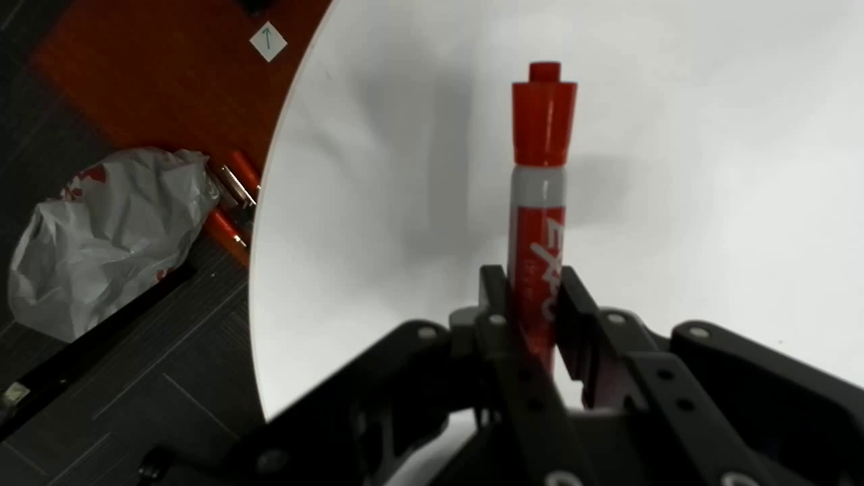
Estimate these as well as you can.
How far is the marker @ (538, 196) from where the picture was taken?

approx. 5.5 in

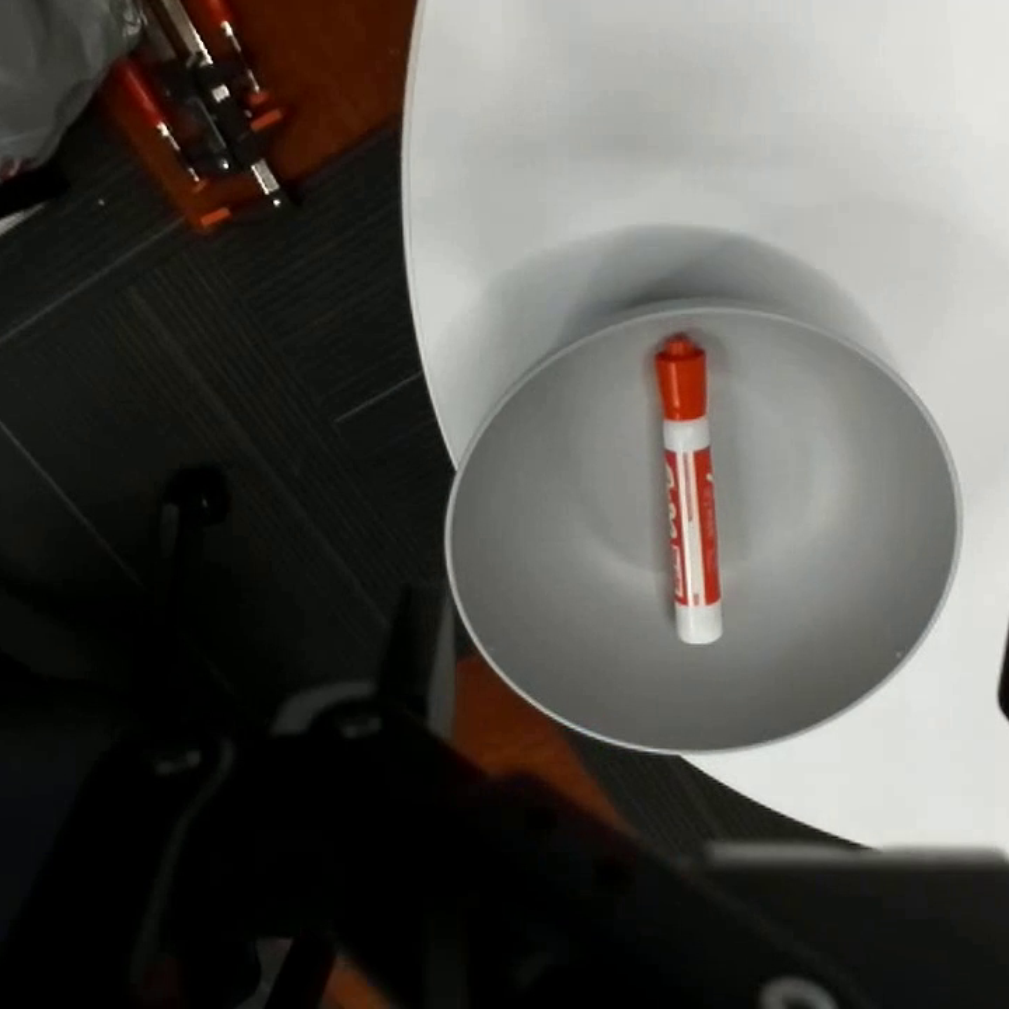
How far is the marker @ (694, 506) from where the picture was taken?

approx. 15.3 in

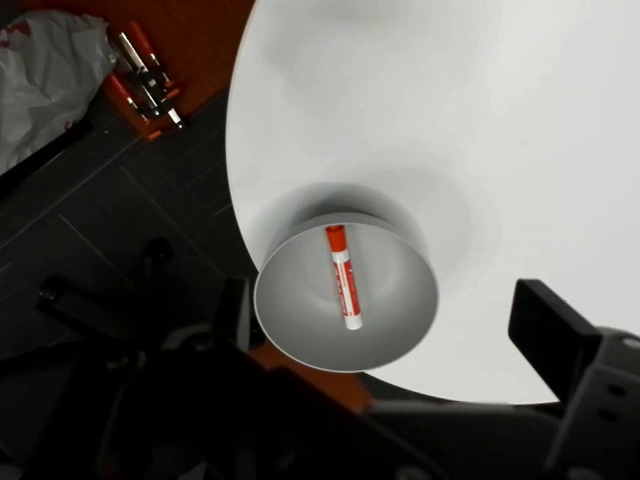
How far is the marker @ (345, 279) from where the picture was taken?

approx. 19.7 in

